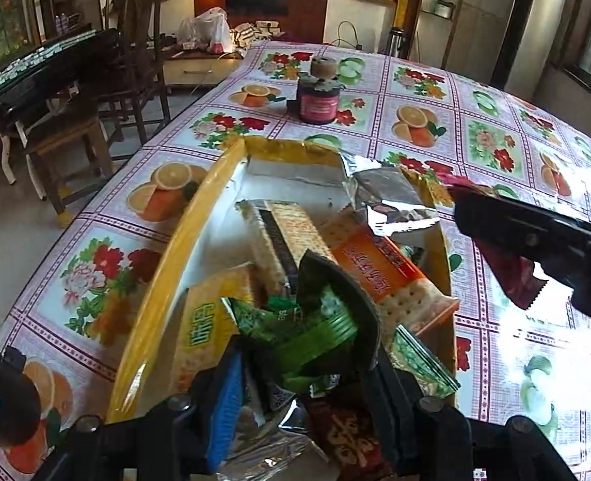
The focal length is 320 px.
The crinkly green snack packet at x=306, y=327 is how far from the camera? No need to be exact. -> 10 centimetres.
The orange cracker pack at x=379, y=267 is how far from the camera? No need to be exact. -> 20 centimetres.
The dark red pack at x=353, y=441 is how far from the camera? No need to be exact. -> 14 centimetres.
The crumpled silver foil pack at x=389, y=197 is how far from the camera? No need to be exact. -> 22 centimetres.
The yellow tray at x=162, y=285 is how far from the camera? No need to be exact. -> 18 centimetres.
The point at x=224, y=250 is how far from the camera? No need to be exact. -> 25 centimetres.
